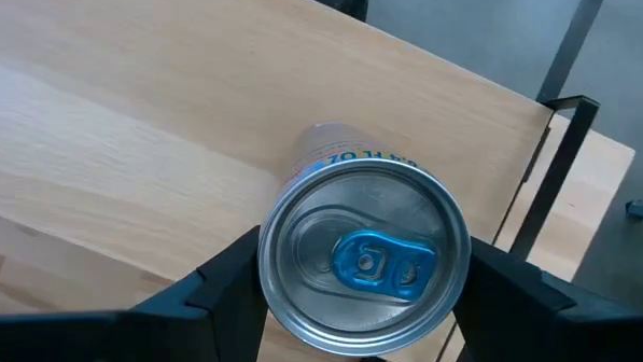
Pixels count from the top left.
**Question:** Camera distance of the silver canned beverage at 360,260? (Unit: metres)
**Answer:** Approximately 0.084 metres.

**Question:** From this vantage point, how far off is the spot at pixel 24,3? (Unit: metres)
**Answer:** Approximately 0.206 metres.

**Question:** Verify: the spot at pixel 278,260 has smaller depth from the camera than the spot at pixel 140,143. True or false?
**Answer:** True.

**Question:** I'd like to know which is nearer the camera: the spot at pixel 536,61 or the spot at pixel 406,247.
**Answer:** The spot at pixel 406,247.

**Question:** Along the viewing direction, how far away is the spot at pixel 386,18? (Unit: metres)
**Answer:** Approximately 1.043 metres.

**Question:** What depth would a depth sensor at the camera report for the spot at pixel 326,110? (Unit: metres)
**Answer:** Approximately 0.216 metres.

